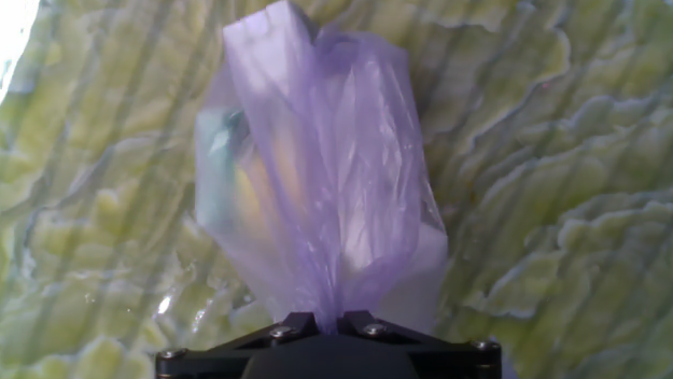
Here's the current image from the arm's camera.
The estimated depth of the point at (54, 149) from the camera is 43.3 cm.
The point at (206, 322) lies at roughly 47.4 cm from the camera.
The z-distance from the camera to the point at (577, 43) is 44.4 cm.
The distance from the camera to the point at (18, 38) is 41.3 cm.
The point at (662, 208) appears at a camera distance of 48.2 cm.
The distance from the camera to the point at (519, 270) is 48.5 cm.
